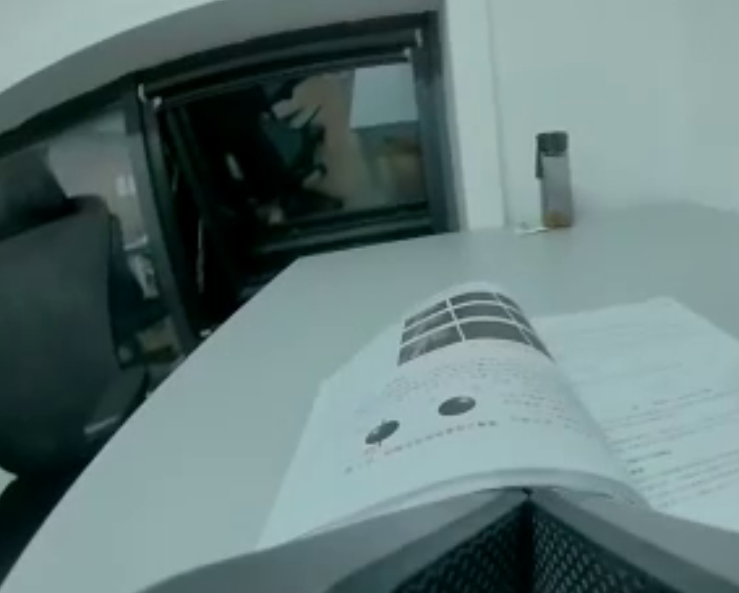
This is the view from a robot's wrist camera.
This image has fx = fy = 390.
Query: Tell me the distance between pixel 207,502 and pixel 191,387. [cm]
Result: about 18.6 centimetres
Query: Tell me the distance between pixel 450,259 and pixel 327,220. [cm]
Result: about 77.1 centimetres
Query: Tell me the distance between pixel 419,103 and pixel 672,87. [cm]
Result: about 69.5 centimetres
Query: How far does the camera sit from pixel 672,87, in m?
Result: about 0.718 metres
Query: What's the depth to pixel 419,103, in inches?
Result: about 42.5 inches
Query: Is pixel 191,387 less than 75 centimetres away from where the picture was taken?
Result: yep
